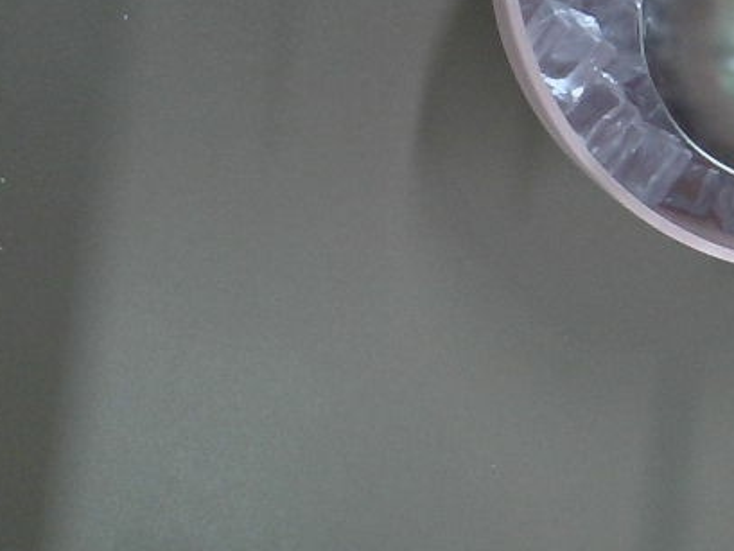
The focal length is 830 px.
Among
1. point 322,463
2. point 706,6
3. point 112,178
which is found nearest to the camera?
point 706,6

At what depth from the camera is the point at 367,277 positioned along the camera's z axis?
32.6 cm

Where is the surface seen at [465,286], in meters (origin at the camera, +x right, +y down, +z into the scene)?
(0.039, 0.004, 0.332)

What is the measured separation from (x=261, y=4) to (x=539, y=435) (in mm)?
204

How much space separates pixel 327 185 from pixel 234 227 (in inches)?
1.54

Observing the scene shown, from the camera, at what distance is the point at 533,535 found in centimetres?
35.2

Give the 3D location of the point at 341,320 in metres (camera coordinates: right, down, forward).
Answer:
(-0.010, 0.017, 0.327)

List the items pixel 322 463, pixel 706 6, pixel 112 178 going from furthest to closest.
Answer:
pixel 322 463, pixel 112 178, pixel 706 6

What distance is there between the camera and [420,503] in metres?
0.34

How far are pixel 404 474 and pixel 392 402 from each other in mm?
30

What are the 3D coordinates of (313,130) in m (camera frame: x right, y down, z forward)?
(-0.021, -0.056, 0.314)

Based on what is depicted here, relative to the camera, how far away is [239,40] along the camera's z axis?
1.004 ft

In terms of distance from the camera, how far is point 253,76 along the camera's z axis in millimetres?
309

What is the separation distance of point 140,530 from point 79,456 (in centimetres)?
3.8

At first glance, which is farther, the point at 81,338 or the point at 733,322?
the point at 733,322

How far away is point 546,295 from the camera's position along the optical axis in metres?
0.34

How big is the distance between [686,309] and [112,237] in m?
0.23

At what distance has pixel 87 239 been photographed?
0.31 metres

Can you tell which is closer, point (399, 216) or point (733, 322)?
point (399, 216)

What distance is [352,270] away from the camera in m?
0.33

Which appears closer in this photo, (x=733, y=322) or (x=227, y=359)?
(x=227, y=359)

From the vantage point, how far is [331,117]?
1.032 feet

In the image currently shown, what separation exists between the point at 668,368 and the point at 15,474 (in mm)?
263
